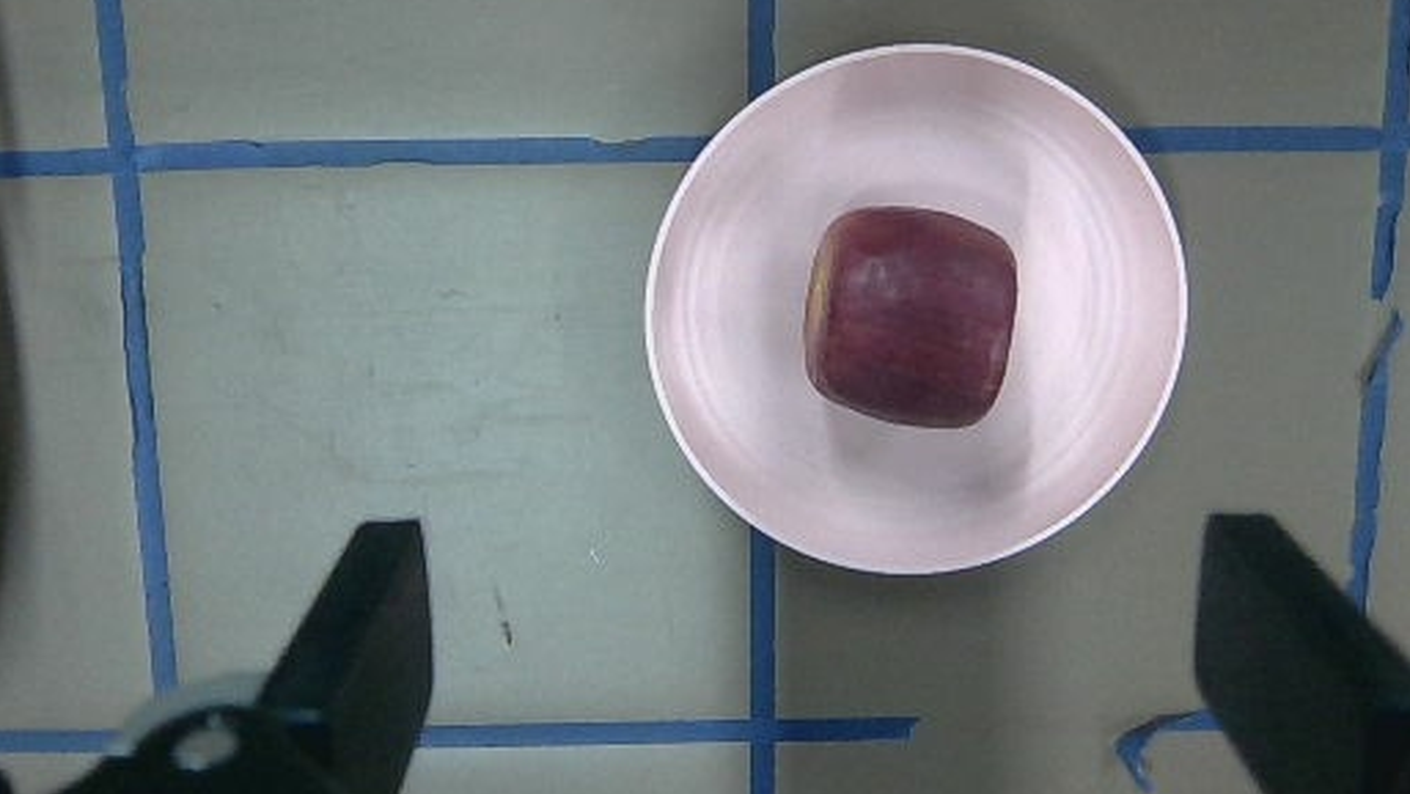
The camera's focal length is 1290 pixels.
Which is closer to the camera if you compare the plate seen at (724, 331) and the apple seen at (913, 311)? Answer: the apple
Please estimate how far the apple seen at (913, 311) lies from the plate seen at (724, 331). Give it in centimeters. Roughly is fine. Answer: 10 cm
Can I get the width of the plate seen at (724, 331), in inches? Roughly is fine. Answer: 8 in
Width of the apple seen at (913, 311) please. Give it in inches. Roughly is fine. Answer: 3 in
